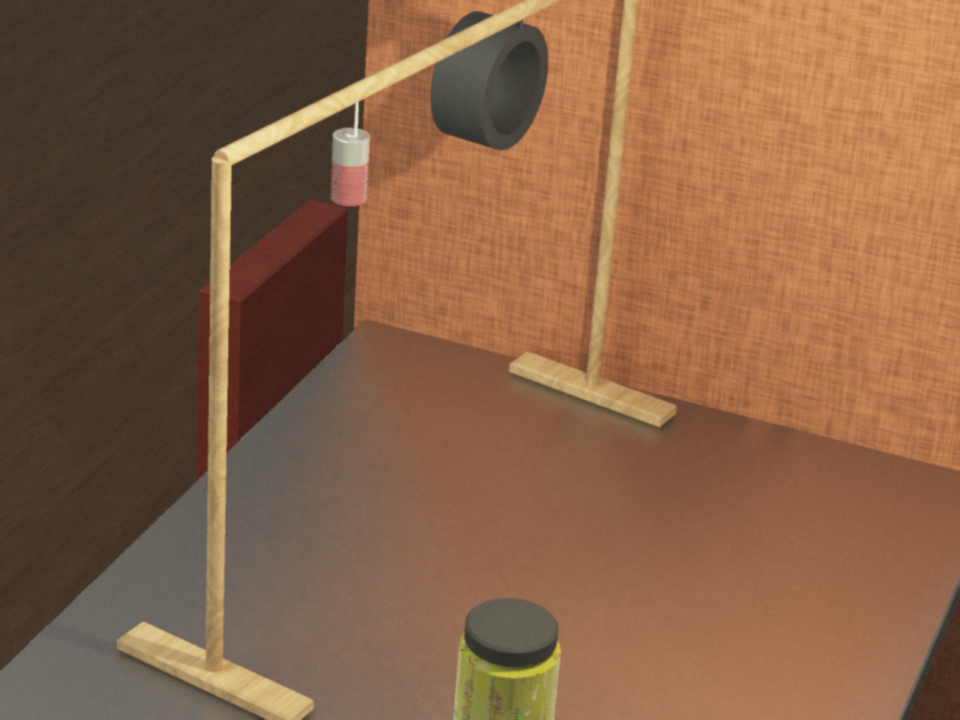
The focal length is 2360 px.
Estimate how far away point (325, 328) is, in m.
3.448
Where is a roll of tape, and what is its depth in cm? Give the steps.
Location: (491, 85)
Edges: (471, 141), (505, 28)
Size in the image = sqrt((505 - 471)**2 + (141 - 28)**2) = 118 px
True size ~ 9.2 cm
Depth = focal length * true size / size in the image = 2360 * 9.2 / 118 = 184.0 cm
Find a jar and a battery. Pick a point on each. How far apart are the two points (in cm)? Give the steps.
Jar: at (507, 662), depth ~ 155.0 cm
Battery: at (349, 167), depth ~ 168.1 cm
Difference across the image ~ 35.3 cm
Depth difference = 168.1 - 155.0 = 13.1 cm
Distance = sqrt(difference across the image**2 + depth difference**2) = sqrt(35.3**2 + 13.1**2) = 37.7 cm
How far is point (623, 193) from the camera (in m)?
2.102
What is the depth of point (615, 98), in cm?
202.4
